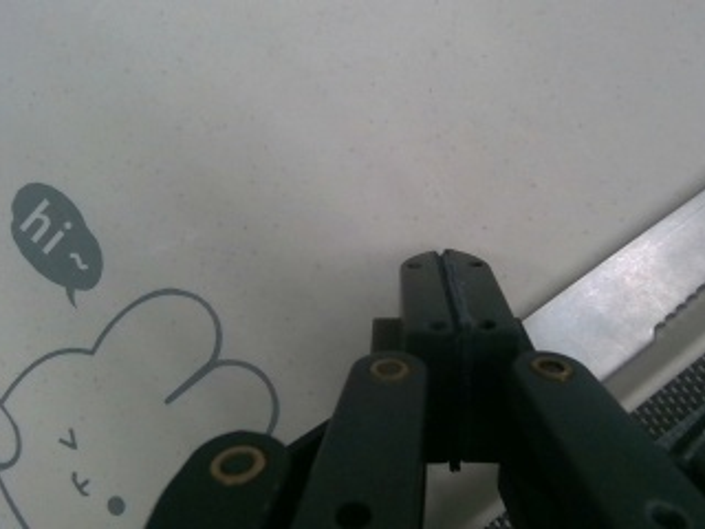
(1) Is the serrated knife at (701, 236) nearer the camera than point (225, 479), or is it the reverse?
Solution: point (225, 479)
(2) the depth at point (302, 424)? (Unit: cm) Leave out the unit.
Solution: 11.6
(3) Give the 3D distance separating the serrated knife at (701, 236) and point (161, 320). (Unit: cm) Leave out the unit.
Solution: 12.9
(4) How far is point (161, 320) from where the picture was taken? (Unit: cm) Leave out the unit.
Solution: 12.4
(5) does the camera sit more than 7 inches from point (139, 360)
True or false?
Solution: False.
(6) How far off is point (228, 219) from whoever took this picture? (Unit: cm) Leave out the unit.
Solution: 12.2
